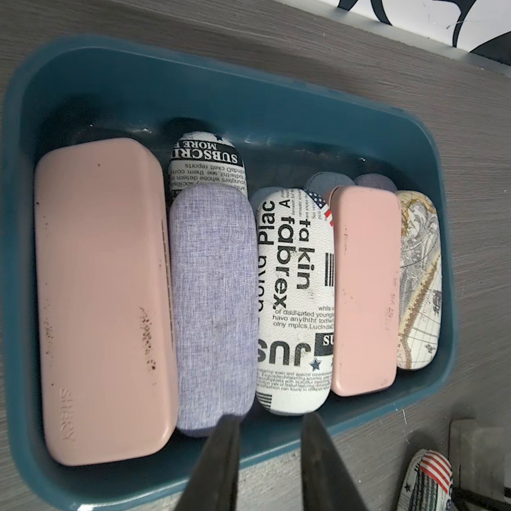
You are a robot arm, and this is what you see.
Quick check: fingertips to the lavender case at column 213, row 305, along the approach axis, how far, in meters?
roughly 0.11 m
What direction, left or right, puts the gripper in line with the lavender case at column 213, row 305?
left
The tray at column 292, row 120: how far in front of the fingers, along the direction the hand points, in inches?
roughly 10 in
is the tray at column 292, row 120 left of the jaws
no
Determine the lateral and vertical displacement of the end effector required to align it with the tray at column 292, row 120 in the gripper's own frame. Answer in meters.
right: 0.03 m, then up: 0.06 m
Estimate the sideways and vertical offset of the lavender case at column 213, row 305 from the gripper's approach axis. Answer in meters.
left: 0.03 m, then down: 0.03 m
